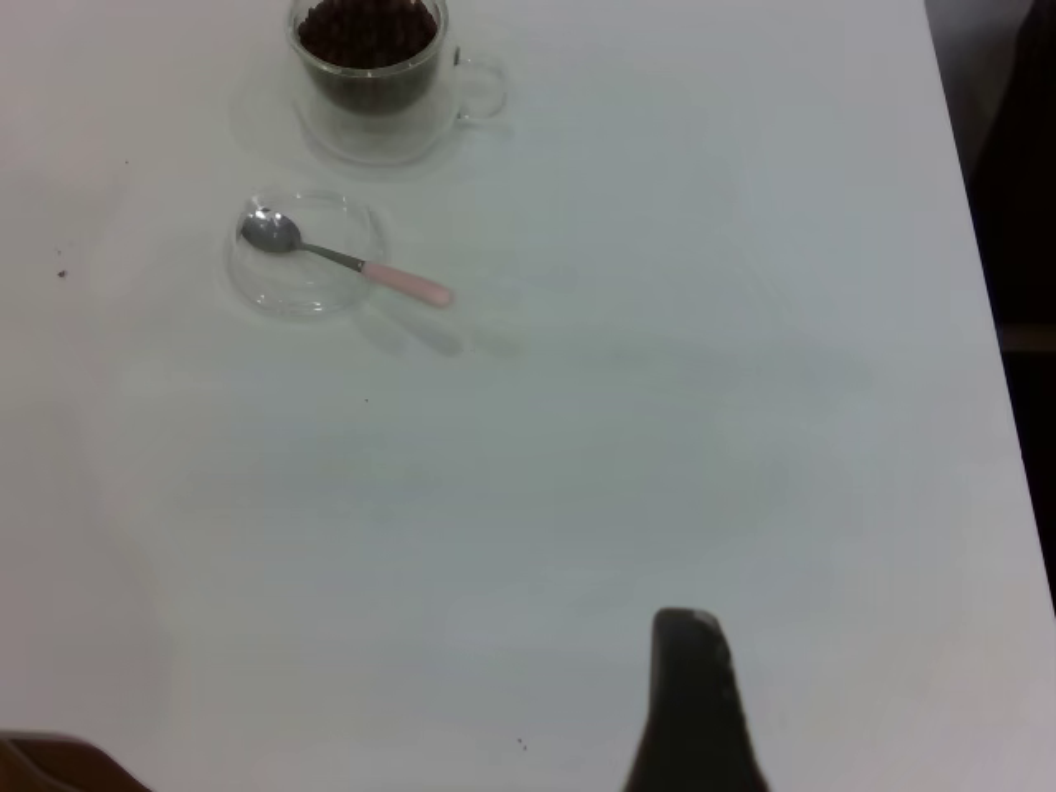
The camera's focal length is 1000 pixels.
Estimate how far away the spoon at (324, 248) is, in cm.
55.6
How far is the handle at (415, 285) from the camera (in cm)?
55.8
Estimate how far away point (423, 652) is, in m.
0.449
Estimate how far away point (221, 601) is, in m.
0.456
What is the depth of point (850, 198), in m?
0.576
